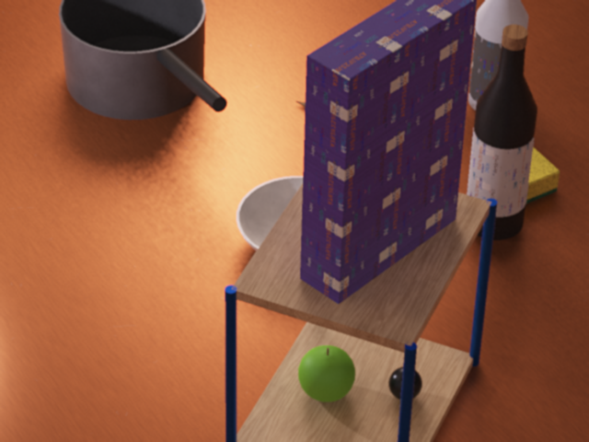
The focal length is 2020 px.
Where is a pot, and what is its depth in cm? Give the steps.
Position in the image: (135, 73)
Edges: (63, 59), (203, 59)
Span in pixels = 203 - 63 = 140 px
Real span ≈ 19.1 cm
Depth = focal length · real span / span in pixels = 2020 · 19.1 / 140 = 275.6 cm
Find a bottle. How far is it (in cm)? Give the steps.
Position in the image: (504, 137)
Edges: (474, 128), (533, 135)
Span in pixels = √((533 - 474)² + (135 - 128)²) = 59 px
Real span ≈ 7.4 cm
Depth = focal length · real span / span in pixels = 2020 · 7.4 / 59 = 253.4 cm
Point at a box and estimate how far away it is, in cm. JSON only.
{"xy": [383, 140], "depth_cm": 203.5}
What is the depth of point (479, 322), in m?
2.372
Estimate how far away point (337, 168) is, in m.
2.014
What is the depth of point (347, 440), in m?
2.309
